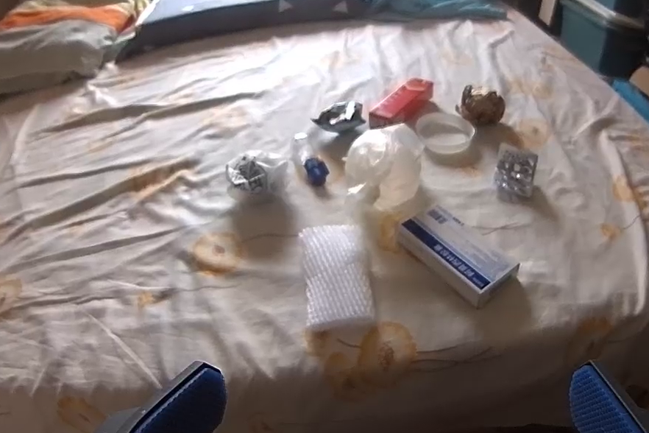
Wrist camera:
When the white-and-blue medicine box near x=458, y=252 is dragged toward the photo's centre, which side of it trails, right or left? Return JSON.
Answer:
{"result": "right"}
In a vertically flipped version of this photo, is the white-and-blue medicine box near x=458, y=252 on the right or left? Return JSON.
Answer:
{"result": "right"}
